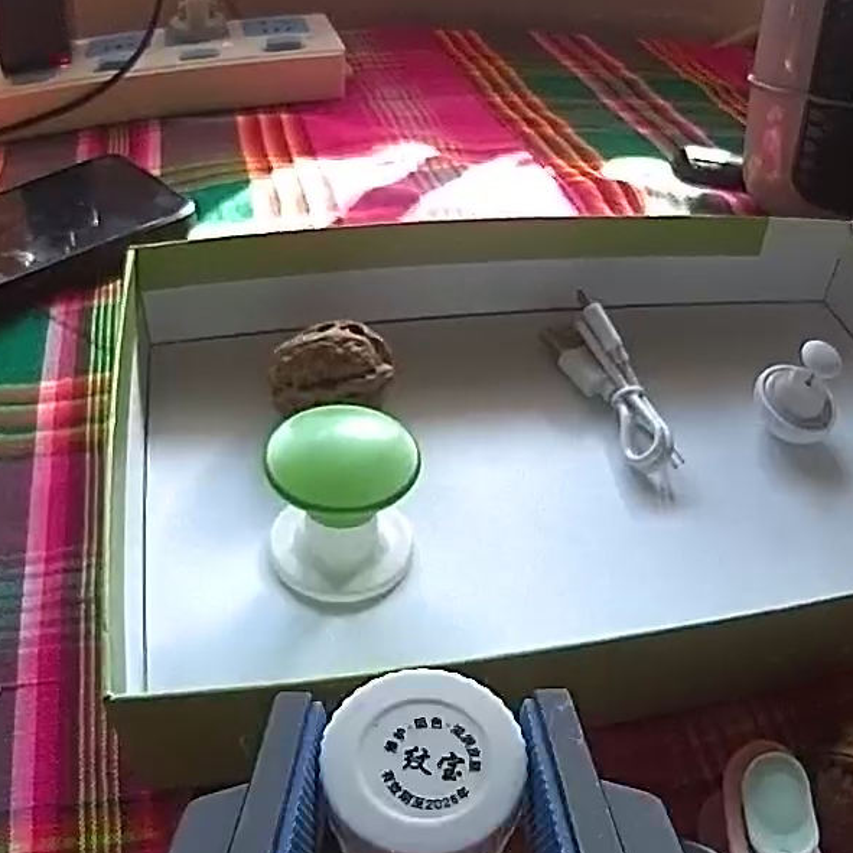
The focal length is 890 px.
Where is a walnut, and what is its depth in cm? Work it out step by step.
Pixel: (342, 361)
Edge pixels: (271, 372), (393, 361)
Size in pixels = sqrt((393 - 271)**2 + (372 - 361)**2) = 122 px
True size ~ 3.1 cm
Distance from the camera = focal length * true size / size in pixels = 890 * 3.1 / 122 = 22.6 cm
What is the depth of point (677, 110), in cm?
43.4
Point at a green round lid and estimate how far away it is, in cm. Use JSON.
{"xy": [342, 465], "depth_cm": 18.4}
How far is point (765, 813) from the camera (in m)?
0.15
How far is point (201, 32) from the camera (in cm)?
39.5
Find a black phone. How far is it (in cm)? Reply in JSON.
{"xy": [38, 237], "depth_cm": 28.5}
